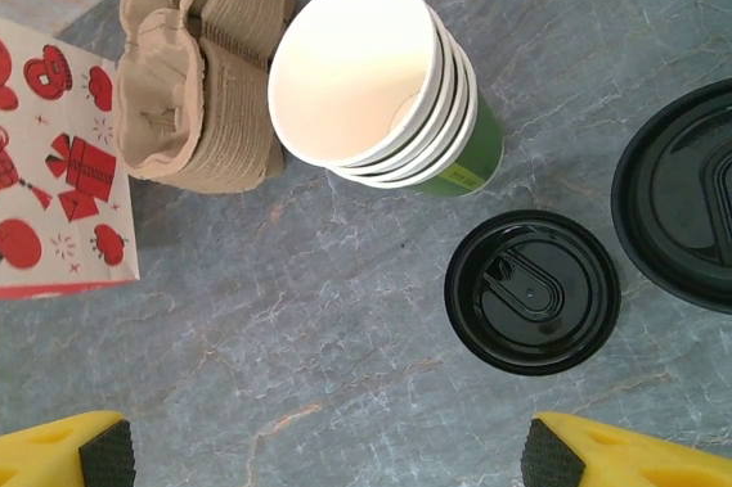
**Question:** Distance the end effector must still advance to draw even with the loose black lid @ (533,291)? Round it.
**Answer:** 18 cm.

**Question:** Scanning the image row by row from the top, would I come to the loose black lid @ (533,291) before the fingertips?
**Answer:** Yes.

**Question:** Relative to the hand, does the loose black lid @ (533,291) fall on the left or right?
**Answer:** Right.

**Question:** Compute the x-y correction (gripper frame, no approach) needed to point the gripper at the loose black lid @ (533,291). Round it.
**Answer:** Right 12 cm and down 8 cm.

